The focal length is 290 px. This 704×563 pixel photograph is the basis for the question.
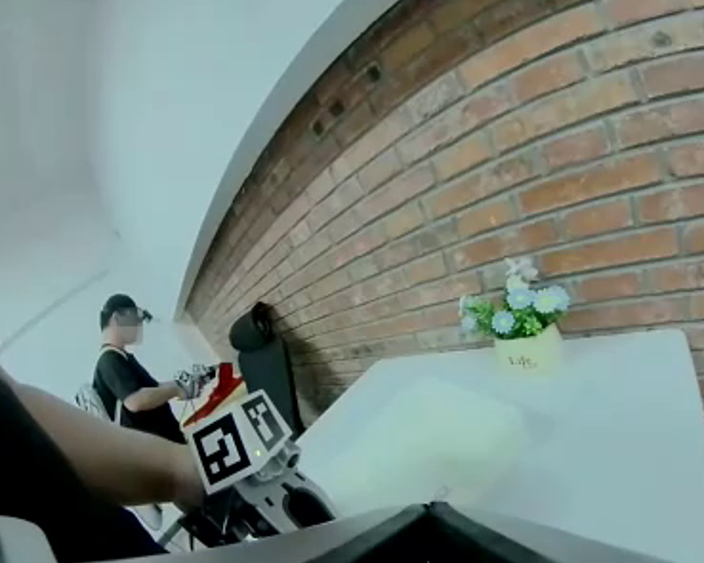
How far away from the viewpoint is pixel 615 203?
341 millimetres

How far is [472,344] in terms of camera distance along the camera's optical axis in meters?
0.637

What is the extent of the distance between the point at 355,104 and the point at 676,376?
761 mm

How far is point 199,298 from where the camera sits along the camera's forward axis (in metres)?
2.038

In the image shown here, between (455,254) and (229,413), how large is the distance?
50.5cm

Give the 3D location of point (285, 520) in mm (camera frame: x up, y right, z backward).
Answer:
(-215, -77, -219)

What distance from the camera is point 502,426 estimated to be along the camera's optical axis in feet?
1.166

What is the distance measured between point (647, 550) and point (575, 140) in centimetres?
53.6

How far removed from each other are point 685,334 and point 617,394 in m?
0.211

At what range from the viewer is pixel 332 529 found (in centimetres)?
7.2

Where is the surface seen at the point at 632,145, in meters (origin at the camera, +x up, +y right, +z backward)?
(0.231, 0.379, -0.299)

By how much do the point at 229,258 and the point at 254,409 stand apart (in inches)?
47.61

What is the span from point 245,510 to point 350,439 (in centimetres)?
38.3

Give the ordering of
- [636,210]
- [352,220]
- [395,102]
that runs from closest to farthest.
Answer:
[636,210], [395,102], [352,220]

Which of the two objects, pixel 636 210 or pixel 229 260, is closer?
pixel 636 210

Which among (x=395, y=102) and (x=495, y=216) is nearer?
(x=495, y=216)

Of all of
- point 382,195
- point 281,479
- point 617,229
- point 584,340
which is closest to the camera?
point 281,479

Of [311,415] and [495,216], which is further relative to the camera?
[311,415]

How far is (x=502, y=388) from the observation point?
440mm

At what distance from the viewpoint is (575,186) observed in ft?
1.248

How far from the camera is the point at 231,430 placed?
23.5cm

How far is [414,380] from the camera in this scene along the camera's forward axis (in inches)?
25.78

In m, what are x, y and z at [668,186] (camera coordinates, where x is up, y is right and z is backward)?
(0.179, 0.435, -0.274)
